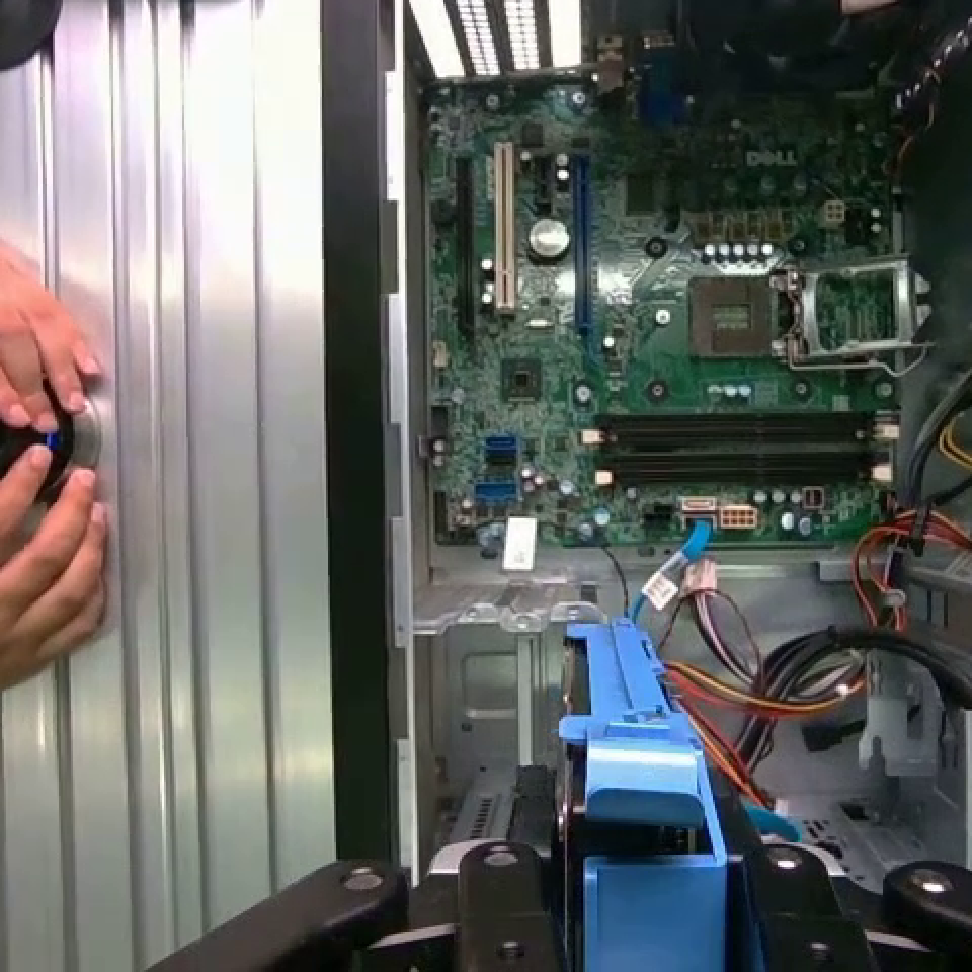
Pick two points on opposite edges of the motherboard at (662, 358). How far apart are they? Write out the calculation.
Physical span ≈ 22.6 cm
Edges: (662, 106), (662, 541)
Span in pixels = 541 − 106 = 435 px
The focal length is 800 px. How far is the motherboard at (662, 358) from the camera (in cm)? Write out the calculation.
Depth = focal length × physical span ÷ span in pixels = 800 × 22.6 ÷ 435 = 41.6 cm
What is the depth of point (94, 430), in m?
0.438
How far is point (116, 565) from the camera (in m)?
0.444
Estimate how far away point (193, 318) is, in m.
0.442
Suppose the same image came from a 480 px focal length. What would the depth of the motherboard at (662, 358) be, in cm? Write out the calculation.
Depth = focal length × physical span ÷ span in pixels = 480 × 22.6 ÷ 435 = 24.9 cm
